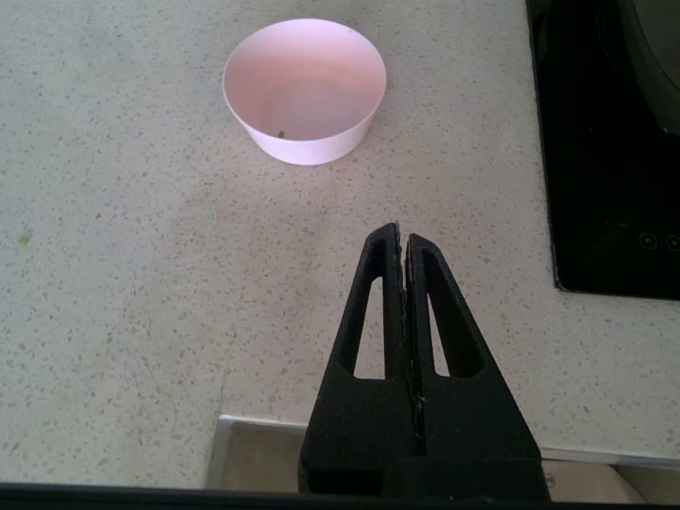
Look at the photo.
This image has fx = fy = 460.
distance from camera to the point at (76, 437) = 26.3cm.
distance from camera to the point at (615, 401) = 26.0cm.
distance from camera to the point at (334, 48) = 35.3cm.
